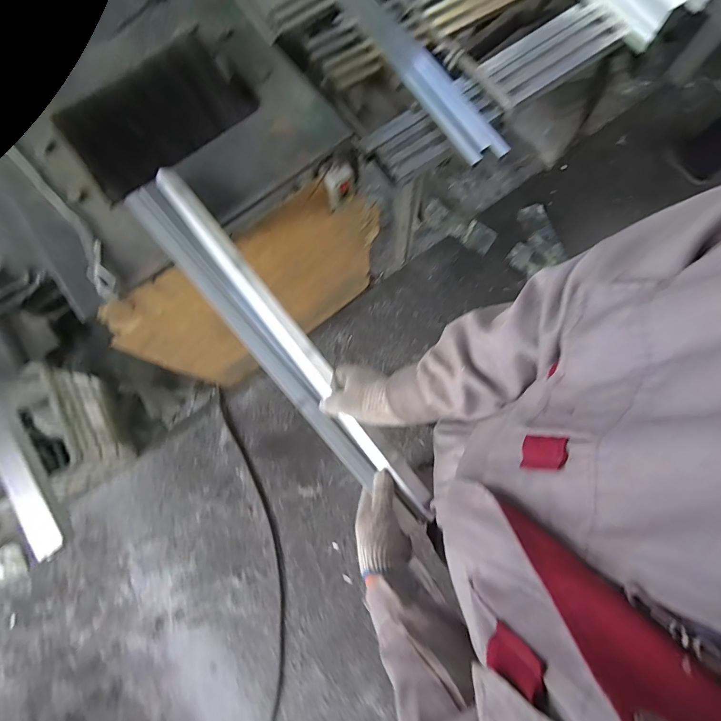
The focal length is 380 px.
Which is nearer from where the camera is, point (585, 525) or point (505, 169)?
point (585, 525)

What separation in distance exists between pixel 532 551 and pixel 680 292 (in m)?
0.158

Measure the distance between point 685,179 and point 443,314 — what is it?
1.142m

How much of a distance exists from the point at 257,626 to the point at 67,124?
1.426 meters

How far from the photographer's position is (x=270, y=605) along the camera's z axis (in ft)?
4.142

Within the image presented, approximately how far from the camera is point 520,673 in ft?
0.683

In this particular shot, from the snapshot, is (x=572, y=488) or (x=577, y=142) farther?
(x=577, y=142)

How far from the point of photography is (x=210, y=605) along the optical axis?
4.094 feet

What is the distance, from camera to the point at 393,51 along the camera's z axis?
39.09 inches

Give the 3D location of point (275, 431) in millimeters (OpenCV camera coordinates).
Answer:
(-304, 255, 1371)

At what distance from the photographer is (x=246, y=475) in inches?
52.85

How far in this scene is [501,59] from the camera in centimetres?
102.3

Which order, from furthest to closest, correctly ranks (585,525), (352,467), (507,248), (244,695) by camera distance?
(507,248), (244,695), (352,467), (585,525)

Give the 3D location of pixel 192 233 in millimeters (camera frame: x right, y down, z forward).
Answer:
(-290, -220, 659)

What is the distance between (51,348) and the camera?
1.310 meters

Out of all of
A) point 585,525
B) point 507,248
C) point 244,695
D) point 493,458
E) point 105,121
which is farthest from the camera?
point 507,248

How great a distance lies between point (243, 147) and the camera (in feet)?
2.365

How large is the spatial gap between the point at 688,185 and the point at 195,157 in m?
1.863

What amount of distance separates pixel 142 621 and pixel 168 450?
538 mm

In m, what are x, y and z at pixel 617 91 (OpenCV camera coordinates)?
(1.097, -1.146, 1.623)

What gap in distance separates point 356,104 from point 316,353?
1.128 m

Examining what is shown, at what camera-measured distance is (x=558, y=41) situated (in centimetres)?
100.2

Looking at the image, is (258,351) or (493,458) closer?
(493,458)
